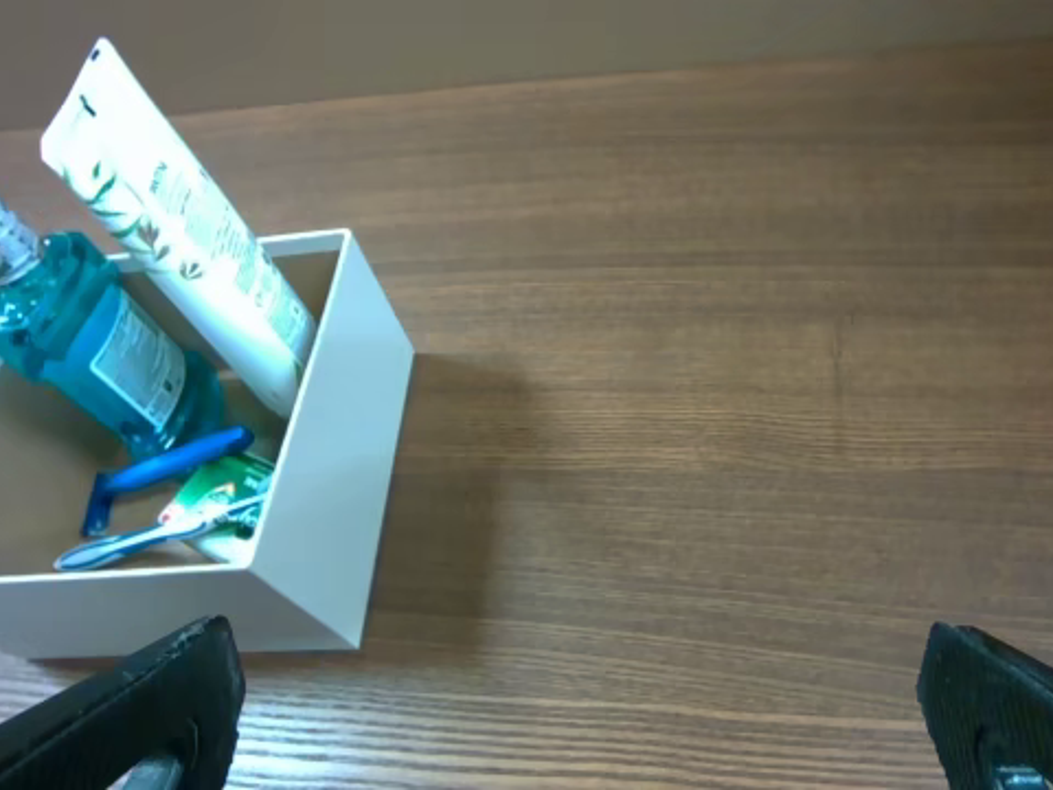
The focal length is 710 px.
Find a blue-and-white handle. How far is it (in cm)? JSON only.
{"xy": [102, 551], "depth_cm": 36.9}
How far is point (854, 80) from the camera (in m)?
0.563
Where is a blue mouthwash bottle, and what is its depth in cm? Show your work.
Location: (71, 332)
Edges: (20, 369), (117, 271)
Apparent size = √((117 - 20)² + (369 - 271)²) = 138 px
Real size ≈ 6.8 cm
Distance = focal length · real size / apparent size = 710 · 6.8 / 138 = 35.0 cm
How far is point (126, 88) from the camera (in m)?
0.279
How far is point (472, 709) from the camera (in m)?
0.321
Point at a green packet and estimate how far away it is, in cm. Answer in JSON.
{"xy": [227, 479], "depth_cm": 37.4}
